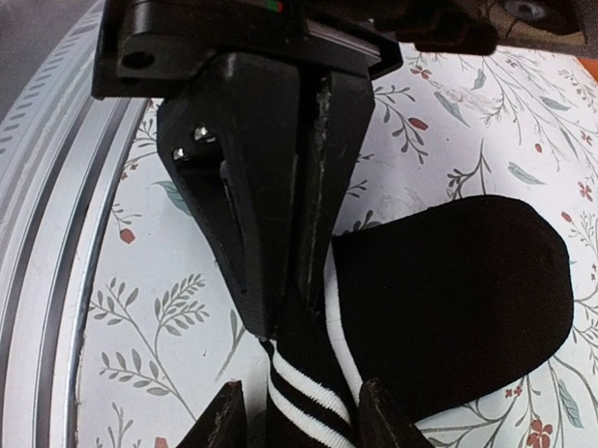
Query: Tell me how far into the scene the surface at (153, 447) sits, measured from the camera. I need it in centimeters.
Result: 9.0 centimeters
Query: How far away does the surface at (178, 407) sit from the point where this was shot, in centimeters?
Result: 9.9 centimeters
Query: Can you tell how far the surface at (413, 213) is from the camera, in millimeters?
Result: 139 millimeters
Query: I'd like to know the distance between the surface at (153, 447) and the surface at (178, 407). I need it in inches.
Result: 0.7 inches
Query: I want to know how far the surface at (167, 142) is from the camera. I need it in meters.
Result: 0.102 meters
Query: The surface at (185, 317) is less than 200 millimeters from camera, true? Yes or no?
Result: Yes
